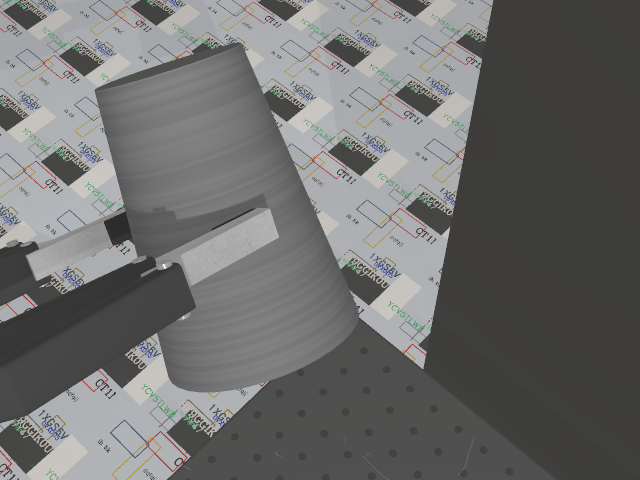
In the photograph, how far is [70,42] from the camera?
200.8 cm

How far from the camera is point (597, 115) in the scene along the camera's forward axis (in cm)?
50.5

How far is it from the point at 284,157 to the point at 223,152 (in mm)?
28

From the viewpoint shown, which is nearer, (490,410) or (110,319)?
(110,319)

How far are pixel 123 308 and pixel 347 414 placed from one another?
331mm

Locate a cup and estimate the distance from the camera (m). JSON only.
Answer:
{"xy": [204, 177], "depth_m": 0.306}

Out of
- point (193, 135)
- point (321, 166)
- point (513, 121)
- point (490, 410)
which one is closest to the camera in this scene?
point (193, 135)

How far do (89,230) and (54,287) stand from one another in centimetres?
138.4

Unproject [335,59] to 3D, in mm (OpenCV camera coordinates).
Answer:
(34, -393, 1966)

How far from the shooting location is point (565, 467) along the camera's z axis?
0.84 meters

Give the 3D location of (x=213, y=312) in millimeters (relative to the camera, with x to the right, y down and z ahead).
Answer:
(-37, 25, 315)

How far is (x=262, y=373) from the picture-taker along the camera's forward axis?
0.32m

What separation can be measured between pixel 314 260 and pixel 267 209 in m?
0.04

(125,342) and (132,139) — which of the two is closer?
(125,342)

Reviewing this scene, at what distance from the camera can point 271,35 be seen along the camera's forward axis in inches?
79.07

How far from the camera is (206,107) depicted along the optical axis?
0.30 meters

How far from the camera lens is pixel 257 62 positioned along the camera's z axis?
1966 mm

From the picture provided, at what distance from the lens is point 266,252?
0.32m
